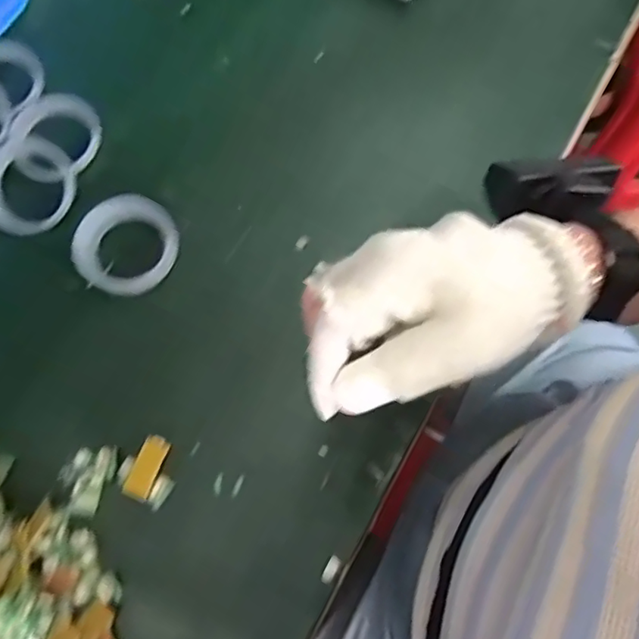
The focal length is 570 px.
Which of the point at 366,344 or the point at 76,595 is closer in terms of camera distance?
the point at 366,344

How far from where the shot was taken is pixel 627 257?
0.27 m

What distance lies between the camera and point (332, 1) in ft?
1.43

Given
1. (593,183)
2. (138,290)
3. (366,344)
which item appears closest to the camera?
(366,344)

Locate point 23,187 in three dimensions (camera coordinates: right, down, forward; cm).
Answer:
(-20.3, -9.1, 39.2)

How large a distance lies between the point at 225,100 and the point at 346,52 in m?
0.10

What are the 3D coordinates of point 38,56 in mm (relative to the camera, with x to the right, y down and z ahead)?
(-207, -195, 423)

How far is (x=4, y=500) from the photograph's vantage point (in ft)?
1.09

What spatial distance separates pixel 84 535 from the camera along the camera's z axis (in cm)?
32.7

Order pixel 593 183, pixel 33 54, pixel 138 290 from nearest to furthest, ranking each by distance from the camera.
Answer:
pixel 593 183 < pixel 138 290 < pixel 33 54

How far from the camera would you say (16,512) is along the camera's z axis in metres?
0.33

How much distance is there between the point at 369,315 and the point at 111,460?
18.8 centimetres

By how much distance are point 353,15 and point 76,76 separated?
215mm

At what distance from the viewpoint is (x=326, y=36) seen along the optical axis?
1.442 feet

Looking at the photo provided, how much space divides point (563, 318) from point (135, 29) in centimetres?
37.6

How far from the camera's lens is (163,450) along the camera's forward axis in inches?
13.56

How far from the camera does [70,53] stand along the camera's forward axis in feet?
1.40

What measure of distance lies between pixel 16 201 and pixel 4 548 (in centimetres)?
22.1

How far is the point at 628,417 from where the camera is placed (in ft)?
0.79

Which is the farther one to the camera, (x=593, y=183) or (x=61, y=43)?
(x=61, y=43)

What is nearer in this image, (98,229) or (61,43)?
(98,229)

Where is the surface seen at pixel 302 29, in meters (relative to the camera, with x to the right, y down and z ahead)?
(-0.013, -0.224, 0.437)

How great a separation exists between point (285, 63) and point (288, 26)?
0.03 meters
